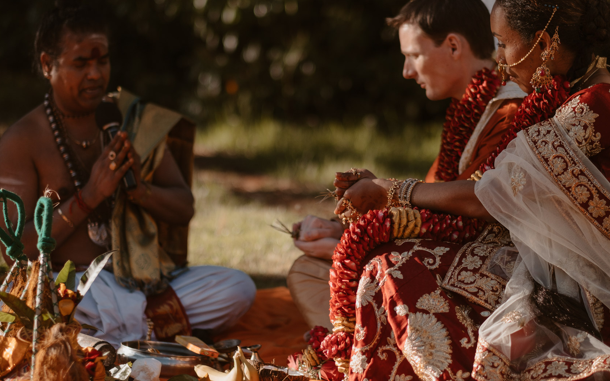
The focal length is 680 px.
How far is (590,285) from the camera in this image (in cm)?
243

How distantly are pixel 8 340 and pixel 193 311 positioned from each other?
1.51 metres

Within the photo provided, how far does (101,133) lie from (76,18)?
604 mm

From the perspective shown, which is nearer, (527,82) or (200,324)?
(527,82)

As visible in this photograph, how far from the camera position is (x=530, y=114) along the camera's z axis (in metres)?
2.68

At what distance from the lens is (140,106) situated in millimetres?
3854

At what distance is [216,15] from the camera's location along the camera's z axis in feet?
31.6

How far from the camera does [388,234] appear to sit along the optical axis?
268cm

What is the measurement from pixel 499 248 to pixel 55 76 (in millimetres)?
2365

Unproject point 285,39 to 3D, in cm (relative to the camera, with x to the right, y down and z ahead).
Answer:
(-29, -230, 1026)

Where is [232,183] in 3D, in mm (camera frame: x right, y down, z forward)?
(-880, -87, 8244)

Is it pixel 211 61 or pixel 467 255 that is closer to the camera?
pixel 467 255

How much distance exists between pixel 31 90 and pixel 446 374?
1047 cm

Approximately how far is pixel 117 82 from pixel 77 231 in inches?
325

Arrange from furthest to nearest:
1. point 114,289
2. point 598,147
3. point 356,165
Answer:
1. point 356,165
2. point 114,289
3. point 598,147

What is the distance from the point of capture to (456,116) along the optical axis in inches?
135

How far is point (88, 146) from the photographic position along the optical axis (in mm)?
3628

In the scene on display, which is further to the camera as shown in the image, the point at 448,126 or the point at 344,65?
the point at 344,65

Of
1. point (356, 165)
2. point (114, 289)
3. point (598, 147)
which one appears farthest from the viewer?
point (356, 165)

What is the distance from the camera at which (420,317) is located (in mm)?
2500

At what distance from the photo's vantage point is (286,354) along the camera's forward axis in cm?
354

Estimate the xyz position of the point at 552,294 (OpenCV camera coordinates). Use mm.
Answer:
(913, 382, 2480)

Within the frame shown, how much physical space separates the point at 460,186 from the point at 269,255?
2.93m
